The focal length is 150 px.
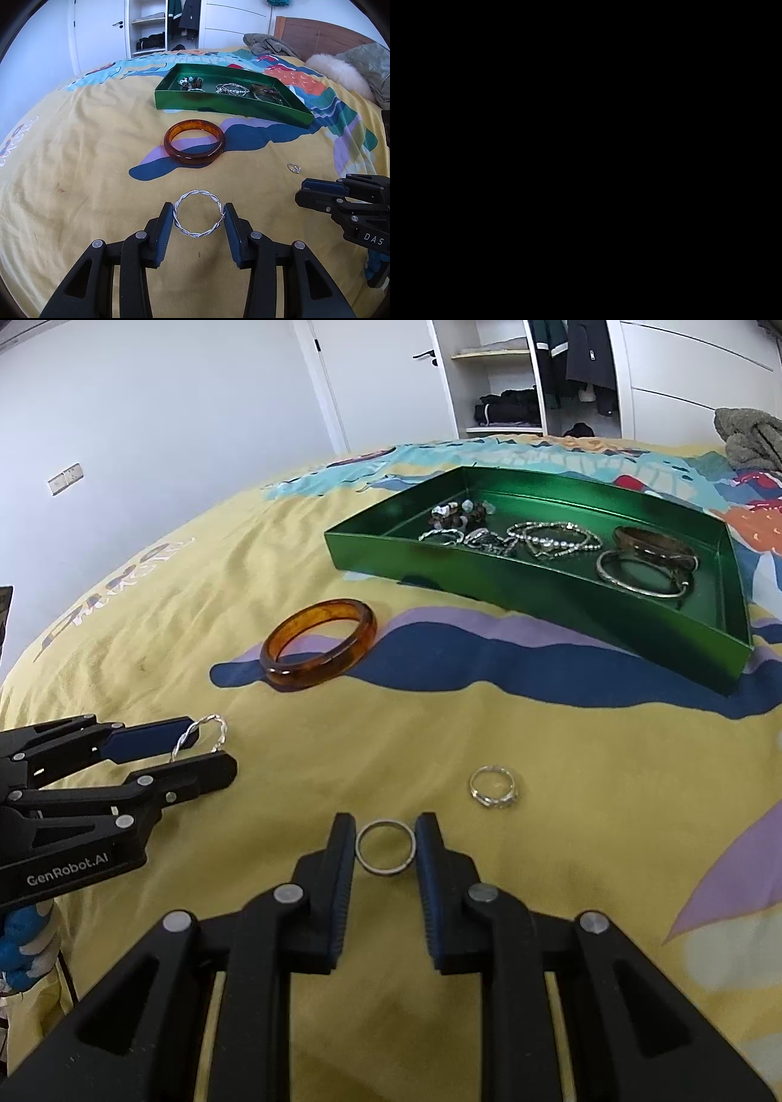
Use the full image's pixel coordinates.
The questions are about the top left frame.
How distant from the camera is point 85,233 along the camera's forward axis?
0.106 meters

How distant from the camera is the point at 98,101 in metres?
0.261

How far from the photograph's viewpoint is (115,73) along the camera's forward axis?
42.2 cm

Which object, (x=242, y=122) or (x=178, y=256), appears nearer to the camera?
(x=178, y=256)

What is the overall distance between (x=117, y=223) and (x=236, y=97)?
230 millimetres

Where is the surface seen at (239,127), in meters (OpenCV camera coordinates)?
(0.059, -0.055, 0.205)

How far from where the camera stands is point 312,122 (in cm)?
24.5

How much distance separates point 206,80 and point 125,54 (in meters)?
1.983

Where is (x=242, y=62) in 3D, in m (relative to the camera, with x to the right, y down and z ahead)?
(0.214, -0.502, 0.576)

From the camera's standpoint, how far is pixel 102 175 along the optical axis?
0.151 m

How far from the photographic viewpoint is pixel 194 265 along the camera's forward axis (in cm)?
10.1

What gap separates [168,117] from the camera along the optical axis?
0.727 ft

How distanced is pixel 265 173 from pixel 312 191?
60 mm

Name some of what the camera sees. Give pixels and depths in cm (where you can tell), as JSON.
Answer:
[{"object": "twisted silver hoop", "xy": [198, 233]}, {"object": "wooden headboard", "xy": [317, 34]}, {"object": "open wardrobe", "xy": [166, 27]}, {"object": "green tray", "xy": [219, 107], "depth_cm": 23.1}, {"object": "amber bangle", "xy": [194, 143]}, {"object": "fluffy white pillow", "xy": [339, 73]}]

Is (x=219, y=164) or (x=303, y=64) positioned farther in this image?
(x=303, y=64)

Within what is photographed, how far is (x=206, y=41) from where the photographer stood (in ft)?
3.624

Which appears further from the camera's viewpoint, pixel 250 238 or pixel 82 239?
pixel 82 239

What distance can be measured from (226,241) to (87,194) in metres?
0.152
